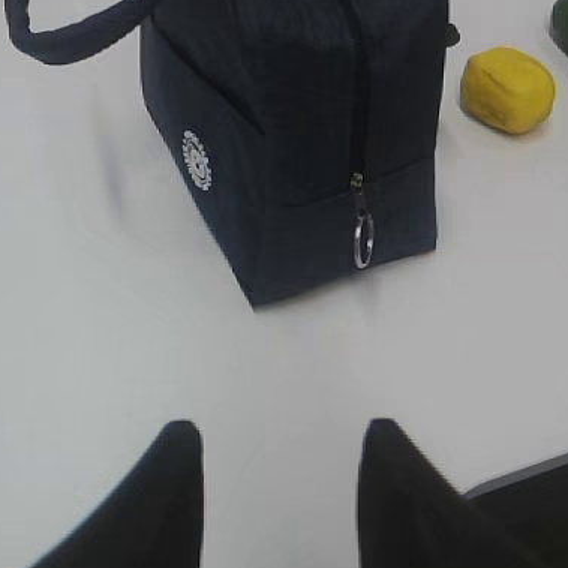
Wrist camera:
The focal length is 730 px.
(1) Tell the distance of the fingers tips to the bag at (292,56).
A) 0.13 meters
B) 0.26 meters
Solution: B
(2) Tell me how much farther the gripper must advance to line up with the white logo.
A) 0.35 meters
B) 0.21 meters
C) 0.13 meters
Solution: A
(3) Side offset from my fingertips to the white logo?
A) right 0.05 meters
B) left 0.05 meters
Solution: B
